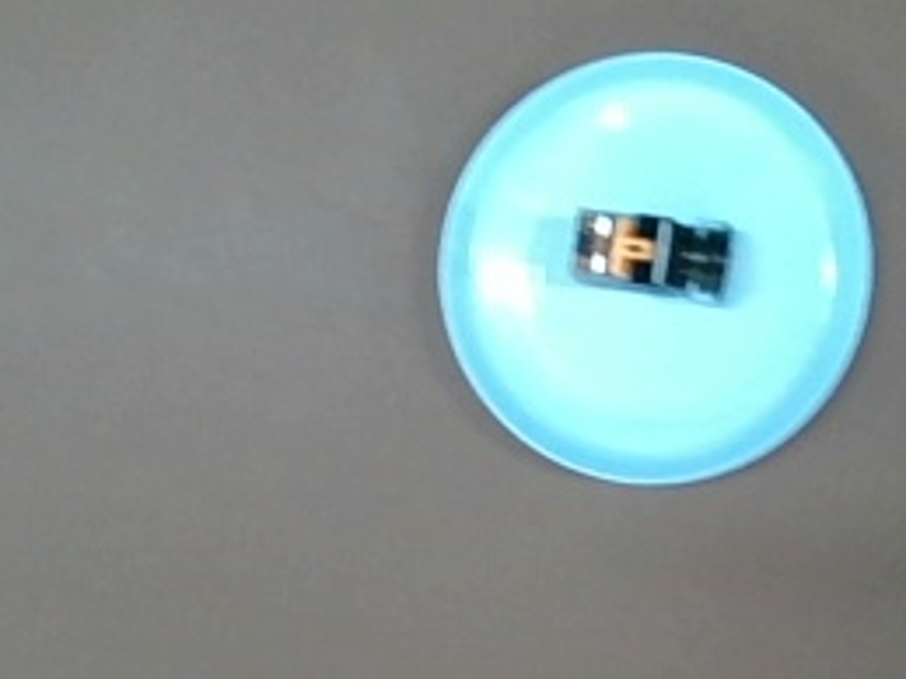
How wide must the gripper open to fit around the blue plate seen at (634, 386)? Answer in cm. Answer in a sentence.
I'd put it at 18.7 cm.
Estimate the camera's range to the blue plate seen at (634, 386). Answer in cm. Tell me briefly.
Around 61.1 cm.
